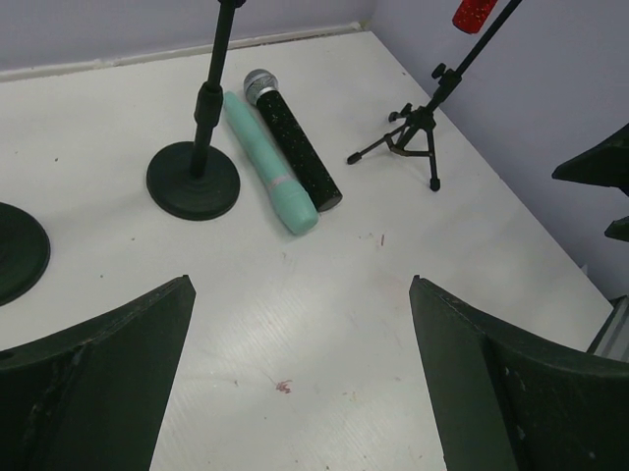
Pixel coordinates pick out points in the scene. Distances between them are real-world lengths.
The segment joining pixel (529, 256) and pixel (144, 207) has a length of 59.3 cm.
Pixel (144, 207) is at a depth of 43.6 cm.
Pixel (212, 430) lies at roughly 35.7 cm from the camera.
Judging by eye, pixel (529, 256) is 64.1 cm from the camera.
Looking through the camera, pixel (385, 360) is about 45.6 cm away.
